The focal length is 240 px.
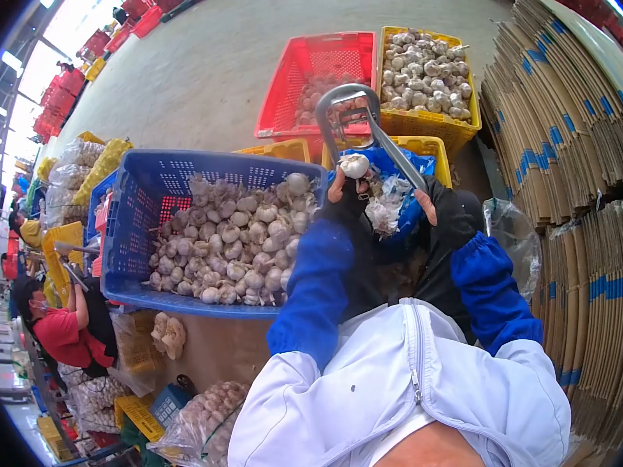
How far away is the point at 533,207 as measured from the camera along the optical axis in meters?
0.492

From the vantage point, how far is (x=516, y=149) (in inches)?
21.54

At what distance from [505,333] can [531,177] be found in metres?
0.559

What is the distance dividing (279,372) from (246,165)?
1.755 ft

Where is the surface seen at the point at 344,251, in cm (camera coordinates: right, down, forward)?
(5.7, 3.2, 41.0)

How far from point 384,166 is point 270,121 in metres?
0.489

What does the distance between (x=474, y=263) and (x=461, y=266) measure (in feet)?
0.082

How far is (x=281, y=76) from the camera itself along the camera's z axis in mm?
865

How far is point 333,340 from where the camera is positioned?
35.3cm

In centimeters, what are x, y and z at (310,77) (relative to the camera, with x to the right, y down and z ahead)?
(-1.9, -82.7, 107.3)

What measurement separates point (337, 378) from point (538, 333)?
1.091ft

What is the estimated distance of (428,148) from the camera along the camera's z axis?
2.165 feet

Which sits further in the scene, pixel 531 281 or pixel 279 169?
pixel 279 169

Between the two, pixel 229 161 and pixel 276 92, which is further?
pixel 276 92

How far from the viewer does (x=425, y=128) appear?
2.527 ft

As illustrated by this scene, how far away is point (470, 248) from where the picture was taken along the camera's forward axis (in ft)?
0.975

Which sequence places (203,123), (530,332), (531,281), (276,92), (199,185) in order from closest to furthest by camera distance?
(530,332) → (531,281) → (199,185) → (276,92) → (203,123)

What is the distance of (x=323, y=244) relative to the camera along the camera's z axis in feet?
1.341

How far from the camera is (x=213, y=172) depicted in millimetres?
664

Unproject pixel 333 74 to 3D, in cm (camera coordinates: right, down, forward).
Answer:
(10.1, -80.5, 101.7)

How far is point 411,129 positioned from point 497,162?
383 mm

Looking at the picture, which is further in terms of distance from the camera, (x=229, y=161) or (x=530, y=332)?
(x=229, y=161)

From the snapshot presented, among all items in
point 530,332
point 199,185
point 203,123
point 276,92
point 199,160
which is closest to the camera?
point 530,332
